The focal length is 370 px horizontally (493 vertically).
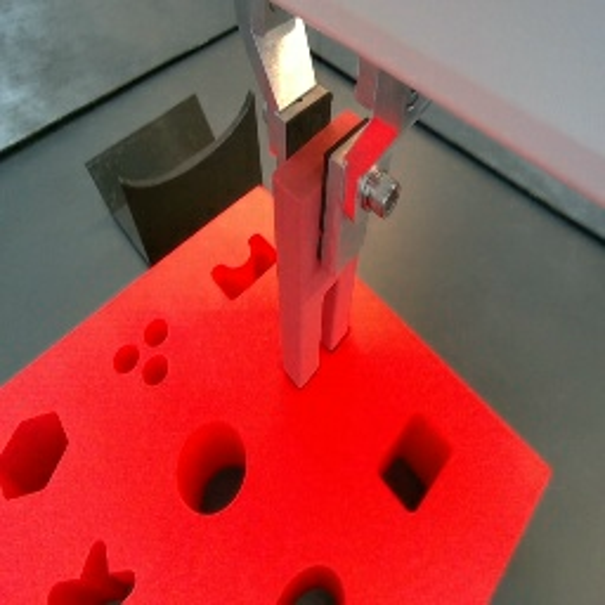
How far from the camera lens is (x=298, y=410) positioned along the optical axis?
0.196 meters

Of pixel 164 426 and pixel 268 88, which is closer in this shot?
pixel 268 88

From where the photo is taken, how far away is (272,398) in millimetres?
200

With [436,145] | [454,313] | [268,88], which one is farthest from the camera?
[436,145]

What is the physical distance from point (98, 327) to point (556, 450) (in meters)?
0.292

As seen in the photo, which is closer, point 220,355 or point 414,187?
point 220,355

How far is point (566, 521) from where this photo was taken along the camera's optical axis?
0.212m

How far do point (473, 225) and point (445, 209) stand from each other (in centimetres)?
2.7

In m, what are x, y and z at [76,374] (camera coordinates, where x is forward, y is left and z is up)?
(0.211, 0.125, -0.030)

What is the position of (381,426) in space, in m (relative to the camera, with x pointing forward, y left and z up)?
(0.190, -0.044, -0.047)

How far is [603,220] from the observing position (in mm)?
307

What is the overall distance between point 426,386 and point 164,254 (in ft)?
0.706

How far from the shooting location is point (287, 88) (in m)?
0.115

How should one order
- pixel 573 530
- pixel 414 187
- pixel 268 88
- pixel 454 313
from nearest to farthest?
pixel 268 88 → pixel 573 530 → pixel 454 313 → pixel 414 187

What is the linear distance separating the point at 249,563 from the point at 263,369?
7.4cm

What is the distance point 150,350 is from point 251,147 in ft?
0.549

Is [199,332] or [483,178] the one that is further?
[483,178]

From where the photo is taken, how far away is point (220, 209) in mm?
328

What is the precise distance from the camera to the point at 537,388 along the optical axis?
0.825ft

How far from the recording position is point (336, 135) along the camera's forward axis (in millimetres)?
124

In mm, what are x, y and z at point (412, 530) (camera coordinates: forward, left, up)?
(167, -53, -77)

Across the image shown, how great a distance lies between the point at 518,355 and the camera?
0.264 m

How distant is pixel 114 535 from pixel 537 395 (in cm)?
26.3
